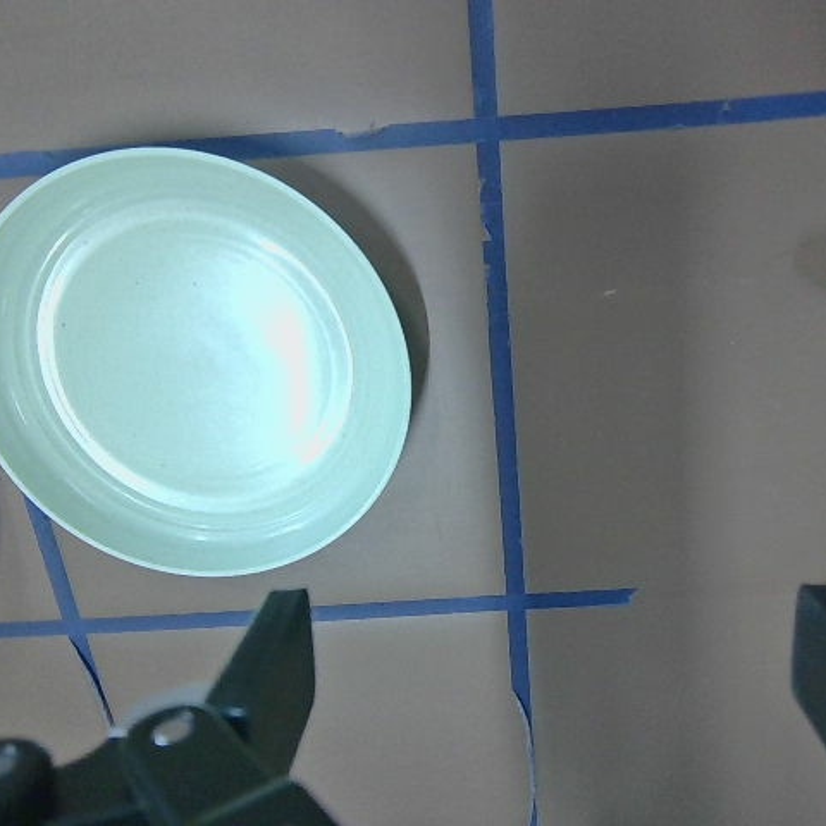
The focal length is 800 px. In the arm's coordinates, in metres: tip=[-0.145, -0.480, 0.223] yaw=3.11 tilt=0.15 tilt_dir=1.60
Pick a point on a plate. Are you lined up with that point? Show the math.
Plate: at (188, 377)
Where the gripper would land: (523, 327)
Error right in the image ≈ -0.154 m
Error up in the image ≈ -0.019 m
Image right, in the arm's axes = (cos(yaw), sin(yaw)) = (cos(3.11), sin(3.11)) = (-1.000, 0.032)
Image up, in the arm's axes = (-sin(yaw), cos(yaw)) = (-0.032, -1.000)
Move = error right × image right + error up × image up = -0.154 × (-1.000, 0.032) + (-0.019) × (-0.032, -1.000) = (0.155, 0.014) m
Goal = tip + move = (-0.145, -0.480) + (0.155, 0.014) = (0.010, -0.466) m
Length of the move = √(0.155² + 0.014²) = 0.156 m
Lined up (within 0.02 m)? 0.156 ≥ 0.02, so no
